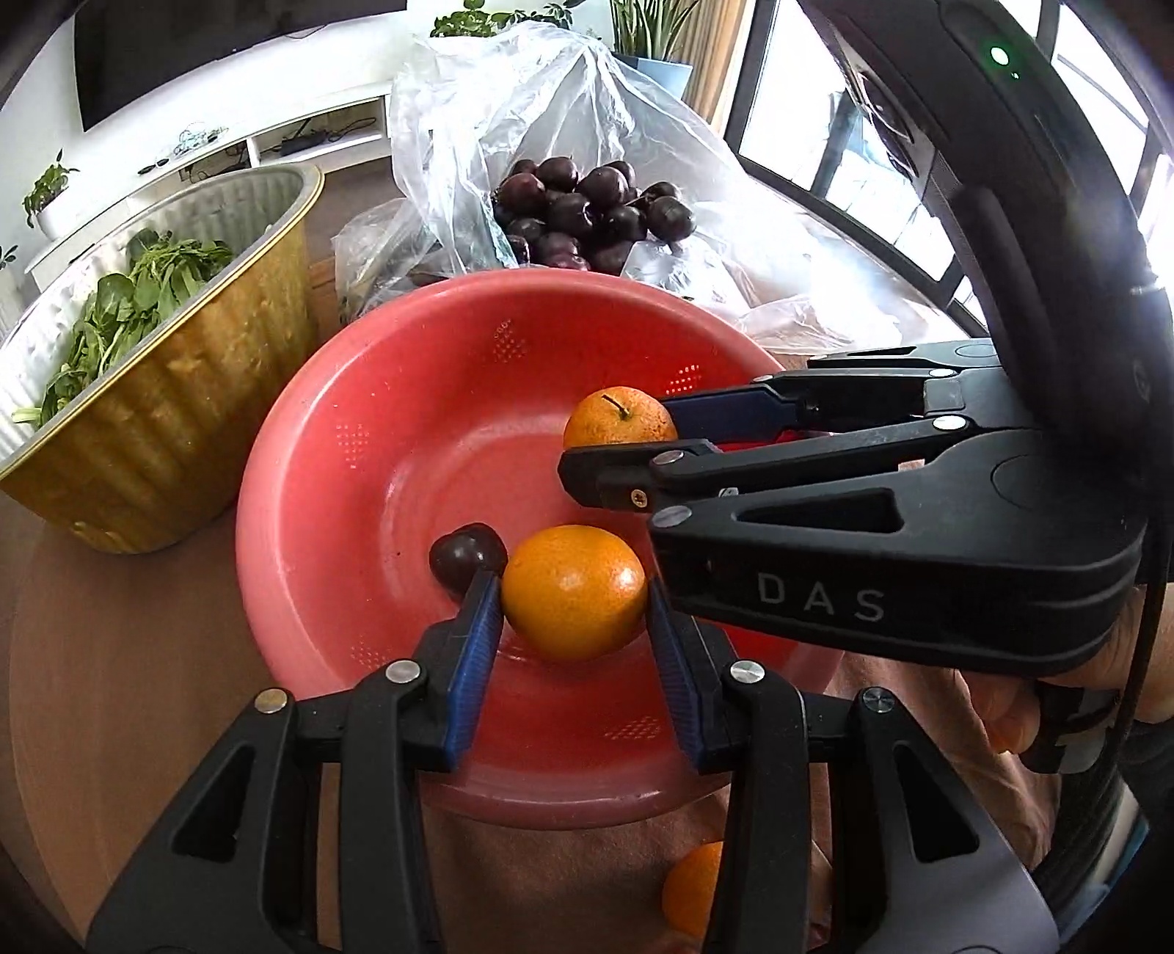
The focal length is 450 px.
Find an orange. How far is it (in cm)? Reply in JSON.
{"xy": [572, 584], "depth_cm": 10.5}
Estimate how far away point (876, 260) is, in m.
1.567
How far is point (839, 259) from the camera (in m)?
1.476
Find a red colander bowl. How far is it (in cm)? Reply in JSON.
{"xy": [425, 422], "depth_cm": 18.1}
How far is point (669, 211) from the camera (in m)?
0.234
